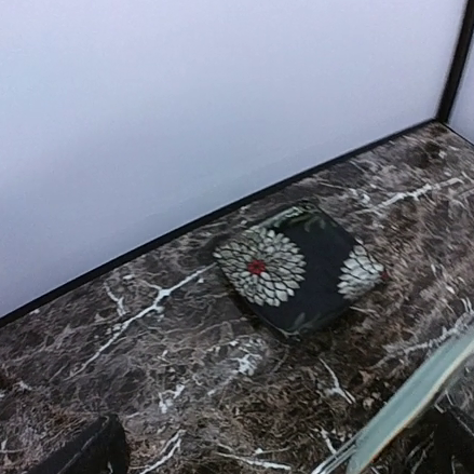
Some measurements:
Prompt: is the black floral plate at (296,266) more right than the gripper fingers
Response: yes

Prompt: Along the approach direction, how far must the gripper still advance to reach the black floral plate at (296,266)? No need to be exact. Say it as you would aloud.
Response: sixteen inches

